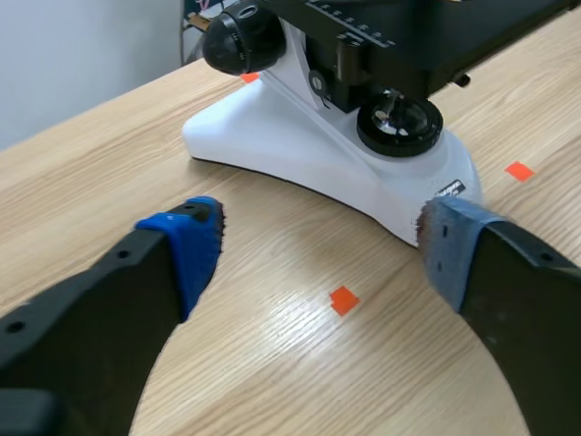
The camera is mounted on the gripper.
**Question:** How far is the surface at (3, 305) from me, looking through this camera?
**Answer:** 328 mm.

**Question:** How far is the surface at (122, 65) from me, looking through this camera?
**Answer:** 1290 mm.

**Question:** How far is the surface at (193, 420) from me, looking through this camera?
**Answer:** 261 mm.

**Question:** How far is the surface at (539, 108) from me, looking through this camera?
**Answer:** 407 mm.

